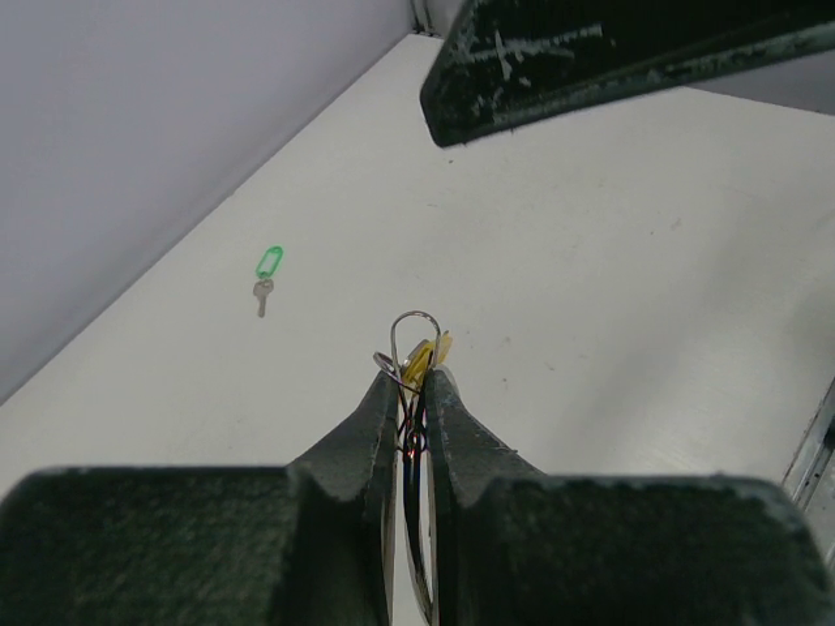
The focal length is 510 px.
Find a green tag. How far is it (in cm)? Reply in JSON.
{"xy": [270, 260], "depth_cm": 62.5}
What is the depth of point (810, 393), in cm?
39.1
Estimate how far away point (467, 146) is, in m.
0.645
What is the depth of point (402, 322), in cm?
52.6
